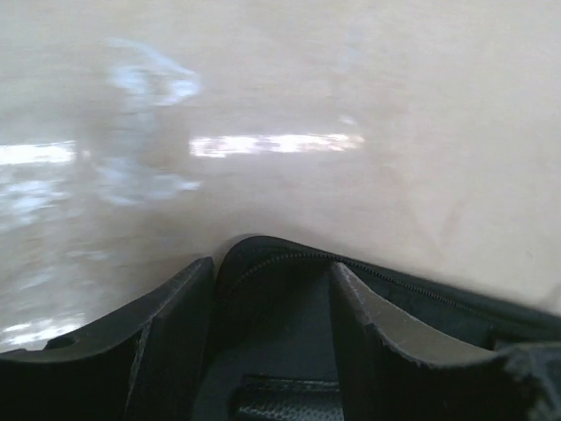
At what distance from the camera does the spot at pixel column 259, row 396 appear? 16.4 centimetres.
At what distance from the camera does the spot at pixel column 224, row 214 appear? 15.2 centimetres.
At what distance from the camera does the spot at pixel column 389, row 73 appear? 16.7 centimetres.
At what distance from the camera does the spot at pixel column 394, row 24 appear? 16.5 centimetres.
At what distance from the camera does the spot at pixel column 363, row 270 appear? 16.7 centimetres.
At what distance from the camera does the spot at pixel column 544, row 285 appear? 21.6 centimetres.
